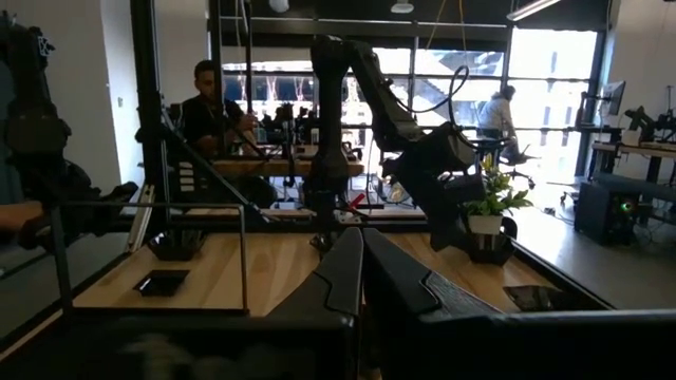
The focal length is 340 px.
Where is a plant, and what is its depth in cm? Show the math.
Pixel: (501, 201)
Endpoints: (475, 215), (510, 179)
Size in pixels = √((510 - 475)² + (215 - 179)²) = 50 px
Physical size ≈ 10.3 cm
Distance = focal length · physical size / size in pixels = 340 · 10.3 / 50 = 70.0 cm
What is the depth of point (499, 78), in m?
4.40
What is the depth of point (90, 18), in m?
3.19
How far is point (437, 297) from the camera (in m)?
0.07
